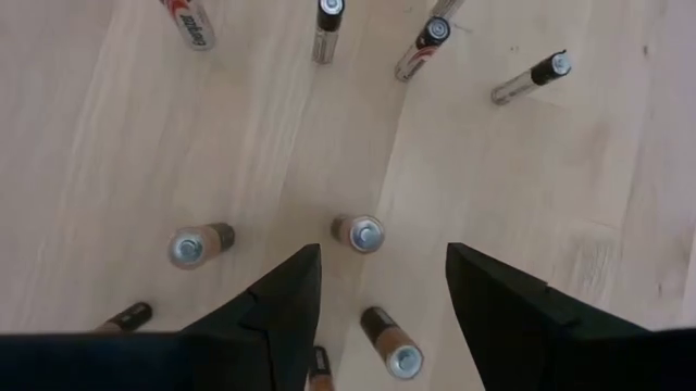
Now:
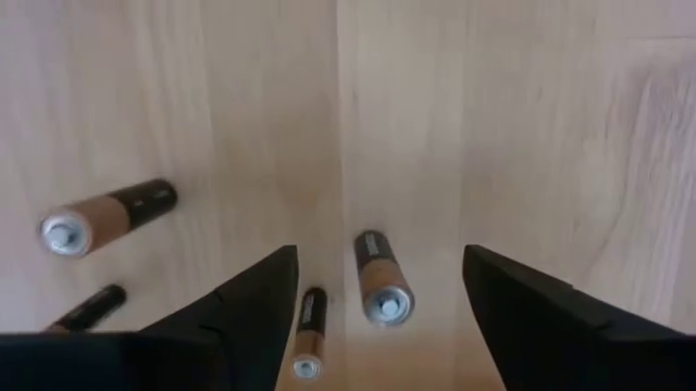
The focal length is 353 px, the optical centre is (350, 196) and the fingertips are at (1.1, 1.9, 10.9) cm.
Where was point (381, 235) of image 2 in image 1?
[385, 312]
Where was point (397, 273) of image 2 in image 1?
[413, 339]
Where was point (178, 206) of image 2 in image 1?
[232, 249]
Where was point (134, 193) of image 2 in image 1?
[222, 229]
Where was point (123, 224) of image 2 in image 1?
[218, 248]
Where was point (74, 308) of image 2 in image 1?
[120, 315]
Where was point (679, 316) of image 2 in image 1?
out of view
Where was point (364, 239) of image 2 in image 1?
[375, 312]
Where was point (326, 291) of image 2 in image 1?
[328, 352]
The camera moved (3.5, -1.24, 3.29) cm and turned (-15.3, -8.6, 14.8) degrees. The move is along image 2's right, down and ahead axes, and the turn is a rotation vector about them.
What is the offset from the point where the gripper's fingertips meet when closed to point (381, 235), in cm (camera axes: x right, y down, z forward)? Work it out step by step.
Same point in image 1: (385, 312)
Lens distortion: small
With the camera's turn undone = (385, 312) rotated by (15.3, 8.6, -14.8) degrees = (453, 197)
Shift in x = 453 - 381 = 72 px
Pixels from centre = 453 - 350 = 103 px
Depth = (focal length · move right - pixels from centre · move ahead) / shift = (353 · 3.5 - 103 · 3.29) / 72 = (1235.5 - 338.87) / 72 = 896.63 / 72 = 12.5 cm
Right of the camera = (x - centre x) · depth / focal length = (381 - 350) · 12.5 / 353 = 1.1 cm
Down from the camera = (y - centre y) · depth / focal length = (235 - 196) · 12.5 / 353 = 1.4 cm
Offset = (right, down, depth) - fingertips = (1.1, 1.4, 12.5) - (1.1, 1.9, 10.9) = (0.0, -0.5, 1.6) cm
Would the fingertips close on that exact spot? no
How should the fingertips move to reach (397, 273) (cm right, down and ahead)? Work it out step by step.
Same point in image 1: (413, 339)
Lens distortion: small
With the camera's turn undone = (413, 339) rotated by (15.3, 8.6, -14.8) degrees = (486, 216)
Shift in x = 486 - 397 = 89 px
Pixels from centre = 486 - 350 = 136 px
Depth = (focal length · move right - pixels from centre · move ahead) / shift = (353 · 3.5 - 136 · 3.29) / 89 = (1235.5 - 447.44) / 89 = 788.06 / 89 = 8.9 cm
Right of the camera = (x - centre x) · depth / focal length = (397 - 350) · 8.9 / 353 = 1.2 cm
Down from the camera = (y - centre y) · depth / focal length = (273 - 196) · 8.9 / 353 = 1.9 cm
Offset = (right, down, depth) - fingertips = (1.2, 1.9, 8.9) - (1.1, 1.9, 10.9) = (0.1, 0.0, -2.0) cm
Would the fingertips close on that exact spot? yes
